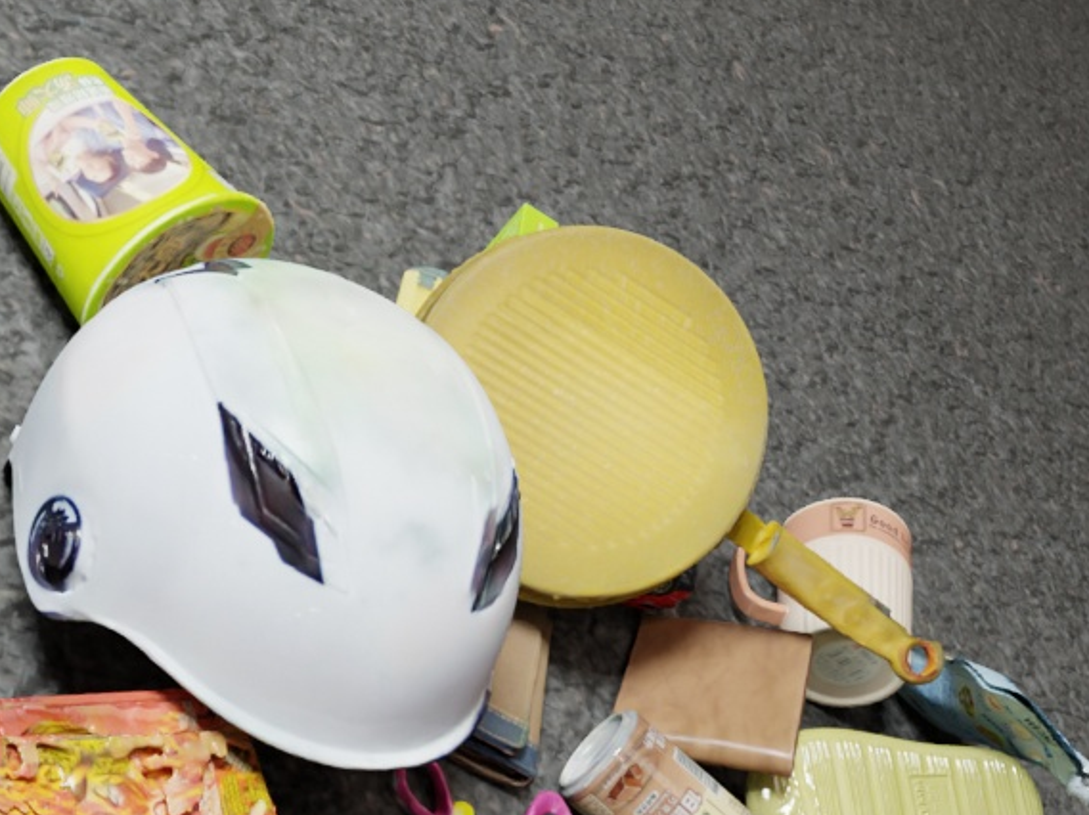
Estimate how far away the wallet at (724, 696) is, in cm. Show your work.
Edges: (622, 675), (803, 708)
True span ≈ 10.2 cm
Span in pixels = √((803 - 622)² + (708 - 675)²) = 184 px
Focal length ≈ 1760 px
Depth = focal length × true span / span in pixels = 1760 × 10.2 / 184 = 97.6 cm
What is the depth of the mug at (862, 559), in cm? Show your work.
Edges: (836, 497), (836, 708)
True span ≈ 13.0 cm
Span in pixels = 708 - 497 = 211 px
Depth = focal length × true span / span in pixels = 1760 × 13.0 / 211 = 108.4 cm
